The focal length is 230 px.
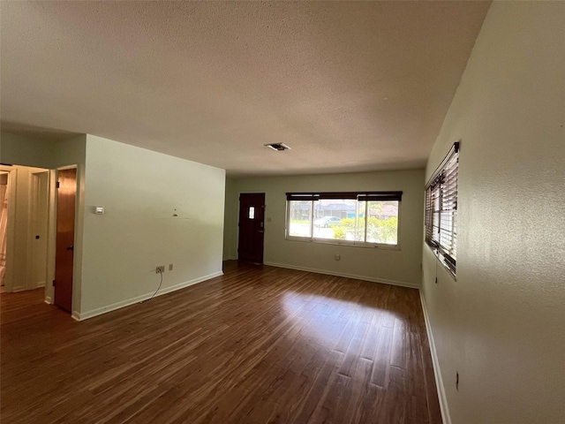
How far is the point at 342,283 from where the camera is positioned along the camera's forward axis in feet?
16.2

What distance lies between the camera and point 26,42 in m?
1.35

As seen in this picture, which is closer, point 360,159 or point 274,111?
point 274,111

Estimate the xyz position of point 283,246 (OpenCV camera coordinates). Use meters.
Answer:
(0.04, 0.92, 6.27)

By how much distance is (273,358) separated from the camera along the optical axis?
2.37m

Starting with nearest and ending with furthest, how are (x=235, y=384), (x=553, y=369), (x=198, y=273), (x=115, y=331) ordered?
(x=553, y=369) < (x=235, y=384) < (x=115, y=331) < (x=198, y=273)

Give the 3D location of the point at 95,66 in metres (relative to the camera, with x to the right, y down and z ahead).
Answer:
(-1.27, -0.99, 1.57)

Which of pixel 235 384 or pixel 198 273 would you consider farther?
pixel 198 273

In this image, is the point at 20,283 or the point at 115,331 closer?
the point at 115,331

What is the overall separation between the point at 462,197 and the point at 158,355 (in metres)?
3.05

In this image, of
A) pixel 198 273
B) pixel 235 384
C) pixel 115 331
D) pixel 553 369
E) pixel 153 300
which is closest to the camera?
pixel 553 369

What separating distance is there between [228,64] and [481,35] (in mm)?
1393

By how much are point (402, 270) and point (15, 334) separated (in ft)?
19.7

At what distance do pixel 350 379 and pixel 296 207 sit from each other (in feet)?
14.5

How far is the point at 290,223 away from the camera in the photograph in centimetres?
625

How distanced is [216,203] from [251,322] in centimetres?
289

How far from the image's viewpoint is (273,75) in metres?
1.59

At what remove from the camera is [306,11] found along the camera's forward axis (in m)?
1.08

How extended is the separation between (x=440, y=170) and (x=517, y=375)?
2.13 m

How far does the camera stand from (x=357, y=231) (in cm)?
537

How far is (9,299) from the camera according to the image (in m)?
3.61

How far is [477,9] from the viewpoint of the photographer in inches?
41.4

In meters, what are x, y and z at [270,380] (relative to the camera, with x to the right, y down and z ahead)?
(-0.11, 1.50, 2.06)
